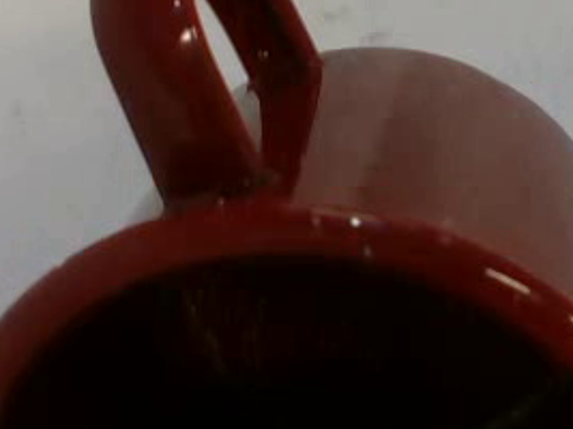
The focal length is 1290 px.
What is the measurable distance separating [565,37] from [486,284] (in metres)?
0.205

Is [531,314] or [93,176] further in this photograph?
[93,176]

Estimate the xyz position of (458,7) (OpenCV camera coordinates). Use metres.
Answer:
(0.044, -0.054, 0.332)

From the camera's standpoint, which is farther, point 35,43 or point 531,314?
point 35,43

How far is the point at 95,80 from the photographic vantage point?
1.150 ft

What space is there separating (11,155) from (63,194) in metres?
0.019

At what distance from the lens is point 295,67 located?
0.189 m

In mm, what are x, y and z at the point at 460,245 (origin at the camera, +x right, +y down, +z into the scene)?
(18, 3, 130)

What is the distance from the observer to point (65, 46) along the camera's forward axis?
1.169 ft

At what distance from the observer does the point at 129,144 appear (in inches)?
13.47

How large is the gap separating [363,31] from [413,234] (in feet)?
0.697

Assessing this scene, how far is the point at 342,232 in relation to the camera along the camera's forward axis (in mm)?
131

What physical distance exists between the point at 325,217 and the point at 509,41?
8.11 inches

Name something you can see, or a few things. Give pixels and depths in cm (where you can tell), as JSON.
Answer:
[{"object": "red mug", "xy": [438, 168]}, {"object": "thick loop handle", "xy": [187, 58], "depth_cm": 14.4}]

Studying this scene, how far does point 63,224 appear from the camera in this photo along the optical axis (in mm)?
339

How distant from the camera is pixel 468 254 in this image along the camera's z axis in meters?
0.130

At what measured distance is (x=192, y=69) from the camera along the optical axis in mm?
144
